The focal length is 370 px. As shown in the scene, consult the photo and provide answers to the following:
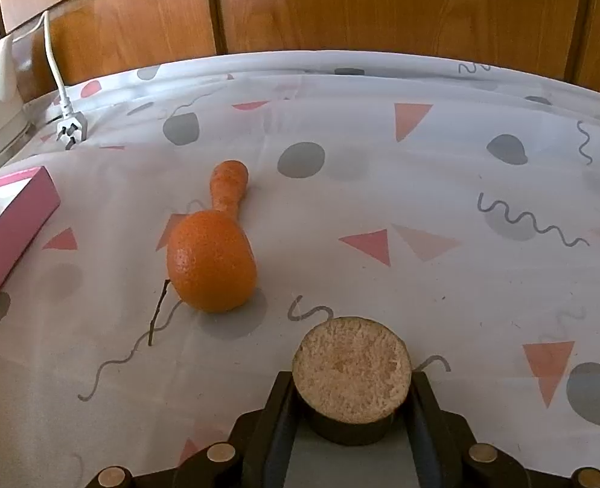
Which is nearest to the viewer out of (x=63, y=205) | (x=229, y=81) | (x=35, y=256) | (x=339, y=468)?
(x=339, y=468)

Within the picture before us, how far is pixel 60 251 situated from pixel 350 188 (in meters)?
0.177

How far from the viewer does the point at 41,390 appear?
0.124 meters

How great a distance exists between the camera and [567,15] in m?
0.256

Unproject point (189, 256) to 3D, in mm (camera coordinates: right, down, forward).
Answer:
(-42, 4, 136)

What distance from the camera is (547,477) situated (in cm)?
5.9

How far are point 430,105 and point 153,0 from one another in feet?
1.128

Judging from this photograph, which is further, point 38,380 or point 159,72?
point 159,72

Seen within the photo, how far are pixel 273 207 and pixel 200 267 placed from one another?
7.5 centimetres

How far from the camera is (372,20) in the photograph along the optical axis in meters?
0.326

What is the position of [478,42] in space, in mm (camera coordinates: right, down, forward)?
(174, -214, 311)

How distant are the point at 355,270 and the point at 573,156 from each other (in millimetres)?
192

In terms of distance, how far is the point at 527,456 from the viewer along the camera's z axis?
9.0cm

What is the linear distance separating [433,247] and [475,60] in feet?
0.912

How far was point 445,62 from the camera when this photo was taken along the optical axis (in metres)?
0.318

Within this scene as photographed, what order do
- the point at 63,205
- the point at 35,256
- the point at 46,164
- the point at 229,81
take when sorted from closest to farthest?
the point at 35,256
the point at 63,205
the point at 46,164
the point at 229,81

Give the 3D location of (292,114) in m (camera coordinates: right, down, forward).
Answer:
(-0.007, -0.088, 0.243)

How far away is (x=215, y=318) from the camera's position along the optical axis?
5.86 inches

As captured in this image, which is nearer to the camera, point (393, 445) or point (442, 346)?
point (393, 445)

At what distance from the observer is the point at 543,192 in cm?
19.0

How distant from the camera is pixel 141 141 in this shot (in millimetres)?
262

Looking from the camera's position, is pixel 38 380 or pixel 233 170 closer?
pixel 38 380

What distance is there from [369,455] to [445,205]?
13.6 centimetres
